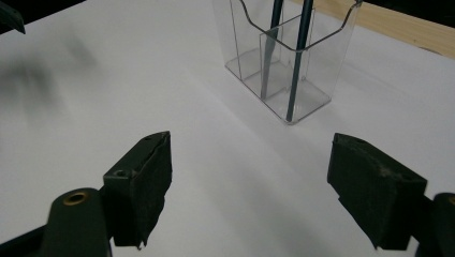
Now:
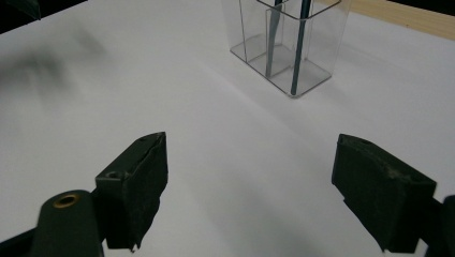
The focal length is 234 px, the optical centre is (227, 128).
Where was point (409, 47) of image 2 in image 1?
[416, 68]
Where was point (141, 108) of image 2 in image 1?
[127, 129]
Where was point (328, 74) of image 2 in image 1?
[328, 97]
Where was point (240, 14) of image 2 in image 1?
[234, 32]
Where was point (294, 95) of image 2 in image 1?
[290, 122]
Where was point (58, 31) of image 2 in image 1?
[49, 37]
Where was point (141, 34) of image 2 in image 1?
[133, 44]
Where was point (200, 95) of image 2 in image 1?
[190, 116]
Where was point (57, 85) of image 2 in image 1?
[44, 98]
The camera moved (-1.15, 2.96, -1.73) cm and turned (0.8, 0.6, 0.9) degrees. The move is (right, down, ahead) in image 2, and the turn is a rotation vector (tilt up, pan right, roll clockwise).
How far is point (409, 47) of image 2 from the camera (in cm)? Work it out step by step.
Same point in image 1: (416, 68)
Lens distortion: small
Corrected for the turn = (416, 68) rotated by (-0.8, -0.6, -0.9) degrees = (410, 69)
Shift in y = 69 - 47 = 22 px
Pixels from centre = 69 - 128 = -59 px
Depth = (focal length * move down - pixels from centre * move ahead) / shift = (234 * 2.96 - (-59) * (-1.73)) / 22 = (692.64 - 102.07) / 22 = 590.57 / 22 = 26.8 cm
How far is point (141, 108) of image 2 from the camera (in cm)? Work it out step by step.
Same point in image 1: (127, 129)
Lens distortion: small
Corrected for the turn = (127, 129) rotated by (-0.8, -0.6, -0.9) degrees = (124, 134)
Shift in y = 134 - 108 = 26 px
Pixels from centre = 134 - 128 = 6 px
Depth = (focal length * move down - pixels from centre * move ahead) / shift = (234 * 2.96 - 6 * (-1.73)) / 26 = (692.64 - (-10.38)) / 26 = 703.02 / 26 = 27.0 cm
